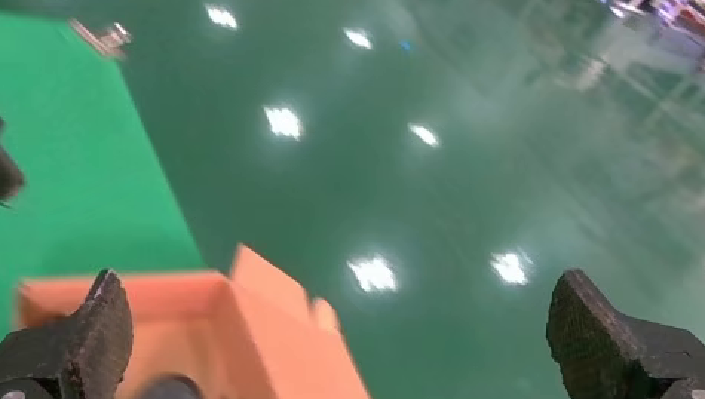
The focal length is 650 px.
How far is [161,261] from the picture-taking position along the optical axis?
63.2cm

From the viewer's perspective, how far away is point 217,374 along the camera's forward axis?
556 millimetres

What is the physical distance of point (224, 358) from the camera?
56.7 cm

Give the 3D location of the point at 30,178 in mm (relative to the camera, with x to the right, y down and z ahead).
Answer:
(-327, -22, 631)

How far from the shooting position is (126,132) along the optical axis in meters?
0.760

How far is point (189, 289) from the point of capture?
0.561 meters

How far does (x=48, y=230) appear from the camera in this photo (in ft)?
1.947

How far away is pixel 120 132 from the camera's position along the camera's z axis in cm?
75.4

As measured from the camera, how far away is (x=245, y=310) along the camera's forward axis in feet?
1.892

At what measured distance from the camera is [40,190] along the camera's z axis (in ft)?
2.058
